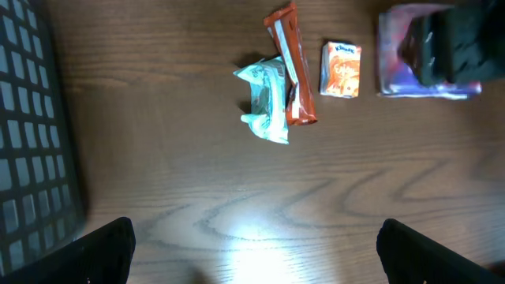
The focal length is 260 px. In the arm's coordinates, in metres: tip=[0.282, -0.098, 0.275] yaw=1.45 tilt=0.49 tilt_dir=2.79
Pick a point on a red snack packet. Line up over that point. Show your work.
Red snack packet: pixel (281, 22)
Where the gripper would land: (231, 170)
Error right in the picture ≈ 0.068 m
Error up in the picture ≈ 0.212 m
Picture right, in the arm's axes = (cos(yaw), sin(yaw)) = (cos(1.45), sin(1.45)) = (0.121, 0.993)
Picture up, in the arm's axes = (-sin(yaw), cos(yaw)) = (-0.993, 0.121)
Move = error right · picture right + error up · picture up = 0.068 · (0.121, 0.993) + 0.212 · (-0.993, 0.121) = (-0.202, 0.093) m
New position = tip + move = (0.282, -0.098) + (-0.202, 0.093) = (0.080, -0.005) m
Distance to move = √((-0.202)² + 0.093²) = 0.222 m
Already lined up (within 0.02 m)? 0.222 ≥ 0.02, so no
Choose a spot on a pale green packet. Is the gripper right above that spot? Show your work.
Pale green packet: pixel (263, 73)
Where the gripper would land: (231, 170)
Error right in the picture ≈ 0.040 m
Error up in the picture ≈ 0.130 m
Picture right, in the arm's axes = (cos(yaw), sin(yaw)) = (cos(1.45), sin(1.45)) = (0.121, 0.993)
Picture up, in the arm's axes = (-sin(yaw), cos(yaw)) = (-0.993, 0.121)
Move = error right · picture right + error up · picture up = 0.040 · (0.121, 0.993) + 0.130 · (-0.993, 0.121) = (-0.124, 0.055) m
New position = tip + move = (0.282, -0.098) + (-0.124, 0.055) = (0.158, -0.043) m
Distance to move = √((-0.124)² + 0.055²) = 0.136 m
Lined up (within 0.02 m)? 0.136 ≥ 0.02, so no
